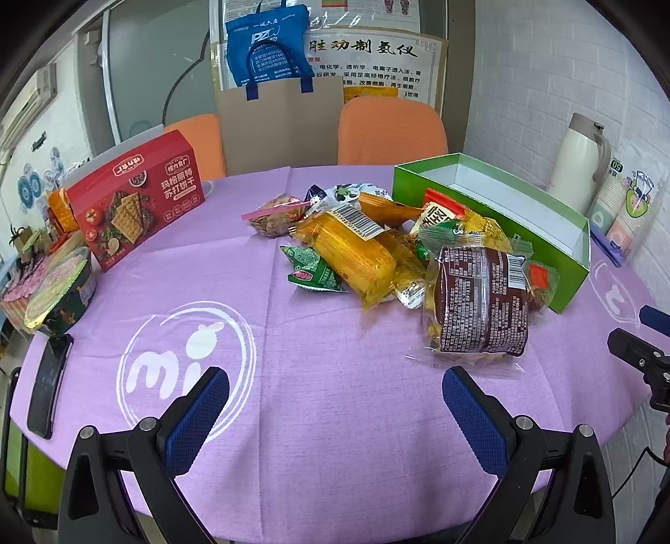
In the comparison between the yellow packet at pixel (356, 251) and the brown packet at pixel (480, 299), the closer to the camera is the brown packet.
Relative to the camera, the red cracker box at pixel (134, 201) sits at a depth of 290 millimetres.
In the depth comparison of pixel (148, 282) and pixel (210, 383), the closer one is pixel (210, 383).
